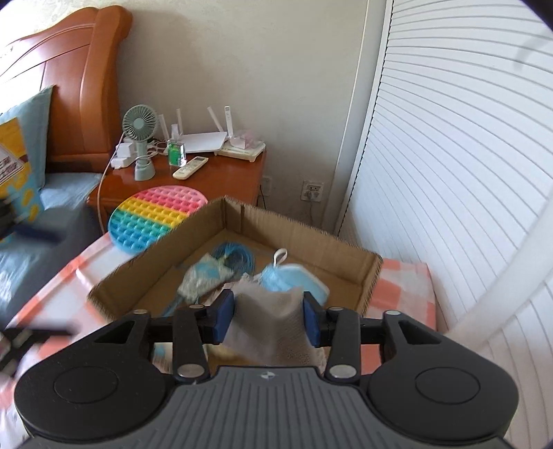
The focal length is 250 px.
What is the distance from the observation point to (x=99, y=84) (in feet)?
1.906

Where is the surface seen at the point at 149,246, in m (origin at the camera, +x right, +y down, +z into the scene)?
(-0.145, 0.012, 0.296)

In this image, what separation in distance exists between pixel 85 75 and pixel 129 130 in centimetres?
32.8

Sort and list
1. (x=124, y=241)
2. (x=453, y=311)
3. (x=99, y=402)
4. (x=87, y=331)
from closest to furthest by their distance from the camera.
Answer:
(x=99, y=402), (x=87, y=331), (x=453, y=311), (x=124, y=241)

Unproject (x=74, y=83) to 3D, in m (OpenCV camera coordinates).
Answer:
(-0.657, -0.525, 0.570)

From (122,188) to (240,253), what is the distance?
48.1cm

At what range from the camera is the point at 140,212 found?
0.444 m

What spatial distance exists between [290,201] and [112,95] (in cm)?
80.7

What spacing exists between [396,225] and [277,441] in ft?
2.002

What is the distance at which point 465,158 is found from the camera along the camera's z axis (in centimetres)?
30.6

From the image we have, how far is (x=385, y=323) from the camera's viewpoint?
85mm

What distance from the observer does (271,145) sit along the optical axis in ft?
2.983

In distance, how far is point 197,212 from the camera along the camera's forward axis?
35.5 cm

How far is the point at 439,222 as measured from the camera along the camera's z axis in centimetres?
38.4

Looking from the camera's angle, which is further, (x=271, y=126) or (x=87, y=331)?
(x=271, y=126)

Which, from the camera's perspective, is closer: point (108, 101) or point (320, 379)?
point (320, 379)

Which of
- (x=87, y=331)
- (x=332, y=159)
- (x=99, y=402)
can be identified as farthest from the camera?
(x=332, y=159)

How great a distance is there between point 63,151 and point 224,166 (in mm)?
647

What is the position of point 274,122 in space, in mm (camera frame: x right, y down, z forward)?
(29, -405, 853)

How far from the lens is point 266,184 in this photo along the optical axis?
101.9 centimetres

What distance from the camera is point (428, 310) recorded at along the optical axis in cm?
33.1

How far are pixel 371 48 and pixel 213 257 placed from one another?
0.810 m

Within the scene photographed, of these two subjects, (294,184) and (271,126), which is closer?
(271,126)
